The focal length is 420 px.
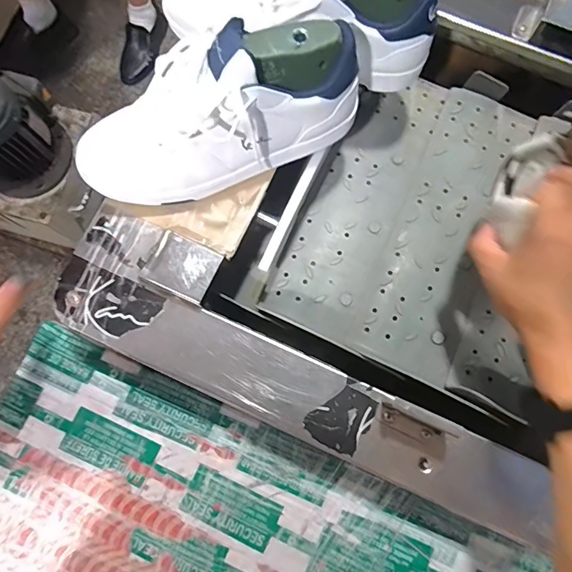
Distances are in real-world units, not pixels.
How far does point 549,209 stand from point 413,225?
7.27 inches

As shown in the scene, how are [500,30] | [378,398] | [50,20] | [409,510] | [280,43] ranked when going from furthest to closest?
1. [50,20]
2. [500,30]
3. [409,510]
4. [378,398]
5. [280,43]

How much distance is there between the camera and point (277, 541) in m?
0.472

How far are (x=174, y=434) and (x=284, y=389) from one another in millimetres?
161

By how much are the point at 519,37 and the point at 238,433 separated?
1.925 ft

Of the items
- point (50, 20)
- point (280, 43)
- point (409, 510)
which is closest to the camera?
point (280, 43)

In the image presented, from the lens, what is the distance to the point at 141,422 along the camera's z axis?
20.01 inches

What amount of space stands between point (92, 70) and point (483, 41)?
4.148 feet

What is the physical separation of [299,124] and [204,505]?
43.3 cm

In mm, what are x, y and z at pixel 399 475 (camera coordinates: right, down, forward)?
(113, 188, 411)

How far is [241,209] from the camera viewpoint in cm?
48.0

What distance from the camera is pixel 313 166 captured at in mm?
492

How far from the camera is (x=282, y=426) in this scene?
1.405 feet

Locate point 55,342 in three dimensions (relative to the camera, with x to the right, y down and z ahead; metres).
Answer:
(-0.281, 0.070, 0.529)

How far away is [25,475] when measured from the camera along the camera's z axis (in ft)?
1.640

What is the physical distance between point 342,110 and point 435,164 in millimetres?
168

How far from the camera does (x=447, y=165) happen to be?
1.775ft

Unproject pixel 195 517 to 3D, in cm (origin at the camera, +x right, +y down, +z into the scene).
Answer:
(-10.4, 26.6, 48.2)

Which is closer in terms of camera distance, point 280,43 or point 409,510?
point 280,43

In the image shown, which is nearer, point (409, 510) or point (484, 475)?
point (484, 475)

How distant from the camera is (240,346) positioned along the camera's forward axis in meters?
0.447

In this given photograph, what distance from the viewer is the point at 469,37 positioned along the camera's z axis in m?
0.562

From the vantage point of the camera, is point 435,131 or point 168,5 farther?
point 435,131
